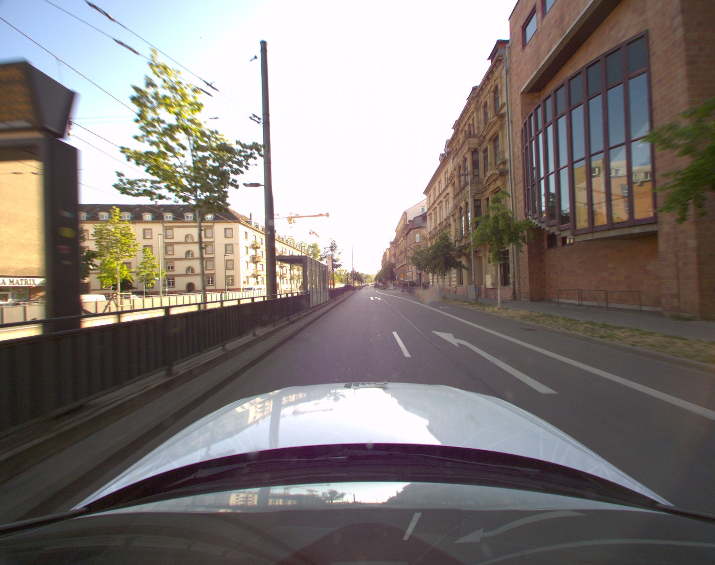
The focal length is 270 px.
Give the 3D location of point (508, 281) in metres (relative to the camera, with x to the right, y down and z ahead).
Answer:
(10.51, 0.02, 19.29)

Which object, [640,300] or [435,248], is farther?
[435,248]

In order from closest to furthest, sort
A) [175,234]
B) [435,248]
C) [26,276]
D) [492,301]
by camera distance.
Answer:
[492,301] → [435,248] → [26,276] → [175,234]

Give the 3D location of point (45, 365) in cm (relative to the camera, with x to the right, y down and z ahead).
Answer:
(-275, 72, 232)

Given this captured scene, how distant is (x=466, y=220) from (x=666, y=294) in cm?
1610

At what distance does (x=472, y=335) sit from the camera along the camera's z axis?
8.00 meters

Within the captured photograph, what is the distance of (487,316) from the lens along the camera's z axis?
12.3 m

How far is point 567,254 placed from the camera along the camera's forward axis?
14.6 m

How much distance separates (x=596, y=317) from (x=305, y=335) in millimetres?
10259

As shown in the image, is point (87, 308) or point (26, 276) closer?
point (87, 308)

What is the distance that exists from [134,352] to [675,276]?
45.6 feet

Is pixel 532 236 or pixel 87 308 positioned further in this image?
pixel 532 236

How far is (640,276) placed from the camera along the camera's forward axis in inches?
421

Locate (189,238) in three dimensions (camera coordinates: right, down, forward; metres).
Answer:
(-34.11, -8.27, 52.90)

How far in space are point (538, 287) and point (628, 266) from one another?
534 cm

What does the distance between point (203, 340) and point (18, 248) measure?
3765 centimetres

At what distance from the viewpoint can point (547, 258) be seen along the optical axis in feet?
53.2

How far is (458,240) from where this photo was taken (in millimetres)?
25496

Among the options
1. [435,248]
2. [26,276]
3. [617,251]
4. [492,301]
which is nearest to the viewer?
[617,251]

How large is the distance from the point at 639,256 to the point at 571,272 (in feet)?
12.2

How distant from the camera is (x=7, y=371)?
82.2 inches

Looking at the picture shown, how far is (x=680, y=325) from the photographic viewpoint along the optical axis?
7.54 m

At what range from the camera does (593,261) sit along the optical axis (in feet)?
42.4
